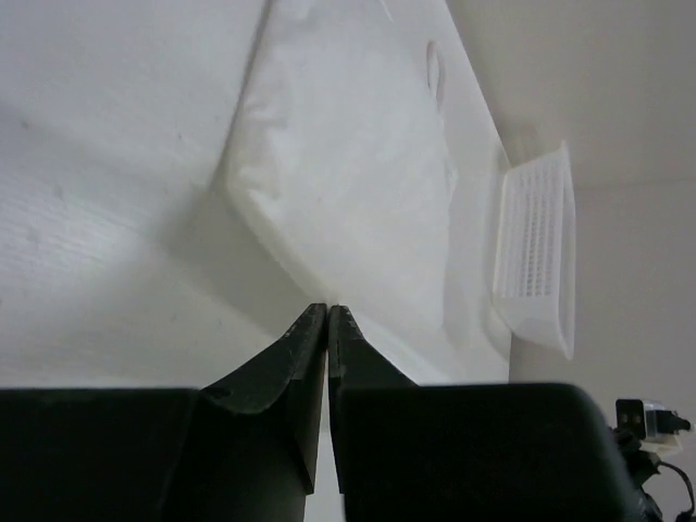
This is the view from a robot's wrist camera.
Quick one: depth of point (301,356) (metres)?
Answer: 0.095 m.
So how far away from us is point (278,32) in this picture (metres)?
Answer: 0.272 m.
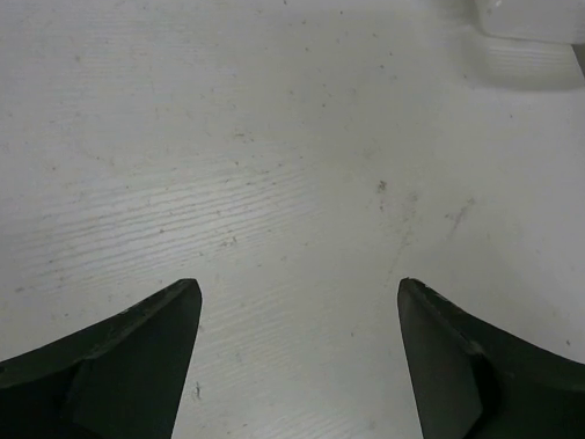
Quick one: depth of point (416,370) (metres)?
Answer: 0.122 m.
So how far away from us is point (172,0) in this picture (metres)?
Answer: 0.306 m.
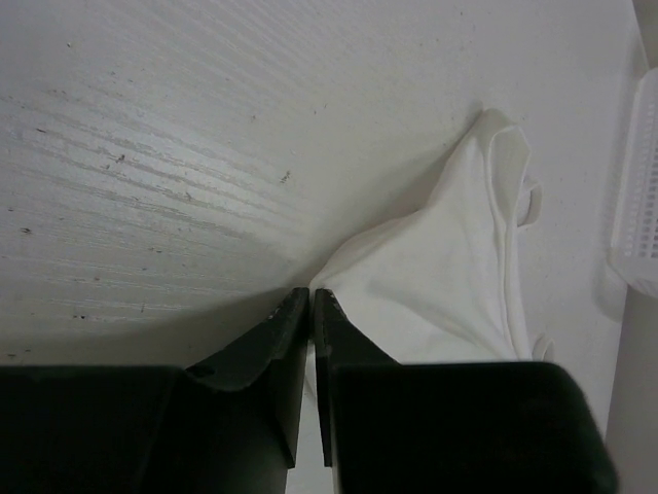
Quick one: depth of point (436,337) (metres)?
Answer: 0.215 m.
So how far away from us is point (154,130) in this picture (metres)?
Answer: 0.111 m.
